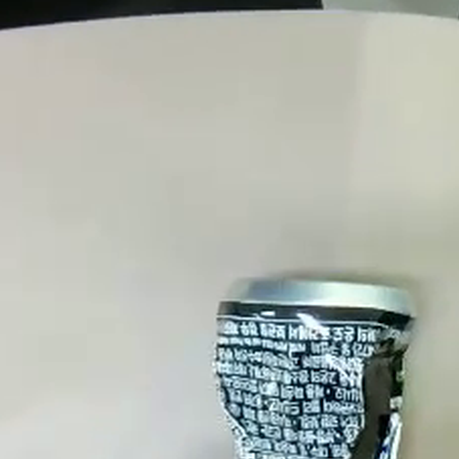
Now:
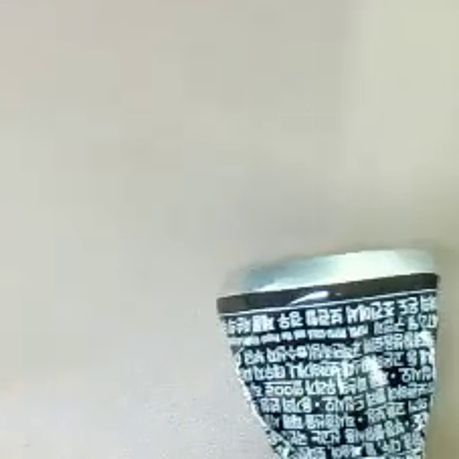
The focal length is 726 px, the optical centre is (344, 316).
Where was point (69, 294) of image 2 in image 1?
[104, 315]
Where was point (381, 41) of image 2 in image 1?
[387, 90]
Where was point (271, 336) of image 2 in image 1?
moved
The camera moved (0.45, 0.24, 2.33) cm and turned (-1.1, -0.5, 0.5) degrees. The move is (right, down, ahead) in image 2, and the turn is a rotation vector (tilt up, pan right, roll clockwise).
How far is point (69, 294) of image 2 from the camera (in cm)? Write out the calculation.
Same point in image 1: (104, 315)
Lens distortion: too large to triangulate
Depth: about 19.0 cm
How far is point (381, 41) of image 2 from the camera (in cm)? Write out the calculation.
Same point in image 1: (387, 90)
Lens distortion: too large to triangulate
Depth: about 19.4 cm
